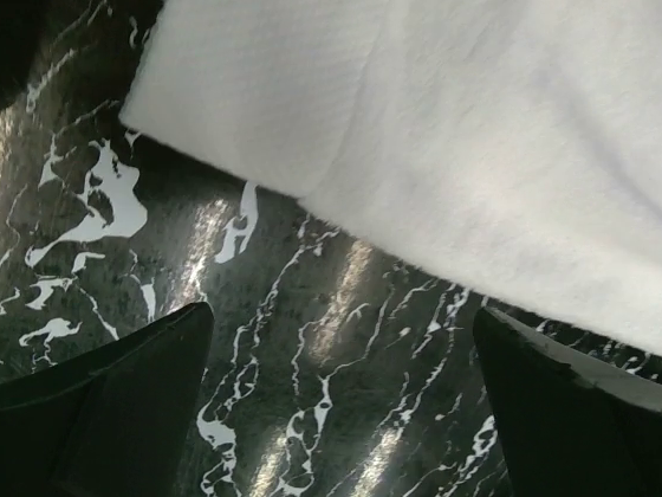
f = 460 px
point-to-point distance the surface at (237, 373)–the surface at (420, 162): 14.3 cm
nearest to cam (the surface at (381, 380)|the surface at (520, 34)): the surface at (520, 34)
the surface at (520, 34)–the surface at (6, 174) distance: 22.6 cm
